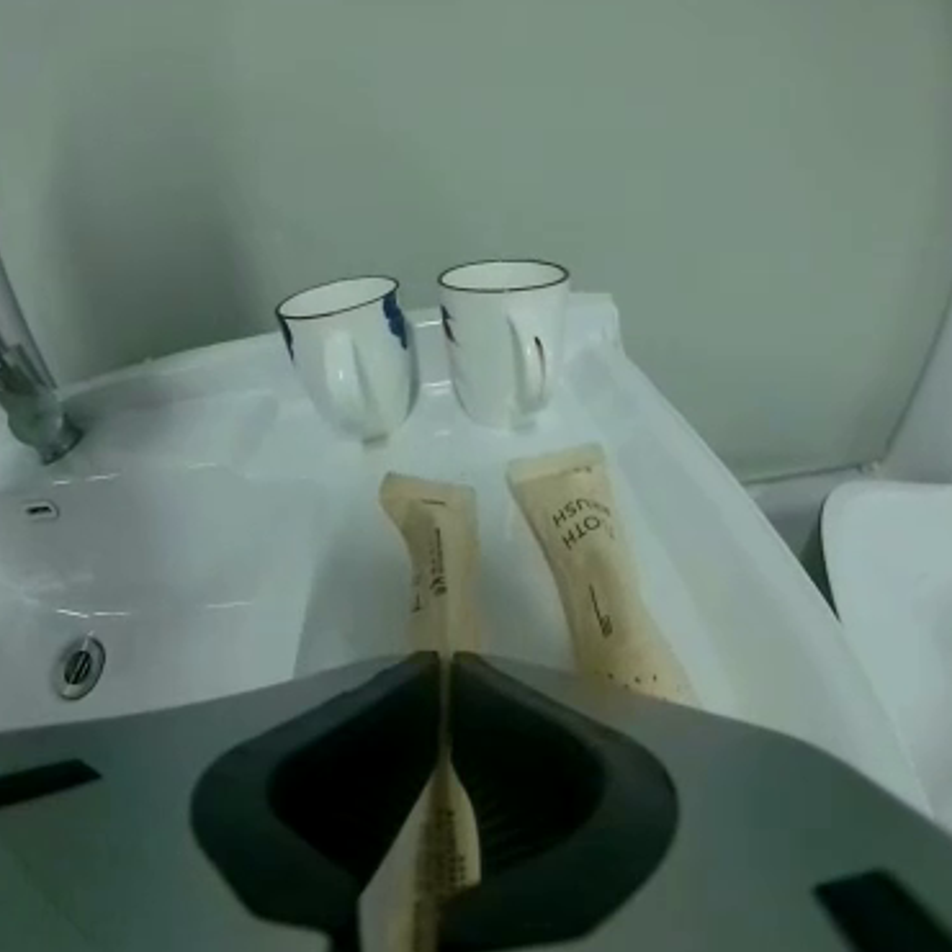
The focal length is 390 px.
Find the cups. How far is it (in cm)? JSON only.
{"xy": [508, 335], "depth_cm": 20.2}
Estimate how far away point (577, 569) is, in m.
0.148
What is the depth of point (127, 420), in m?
0.290
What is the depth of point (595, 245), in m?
0.380
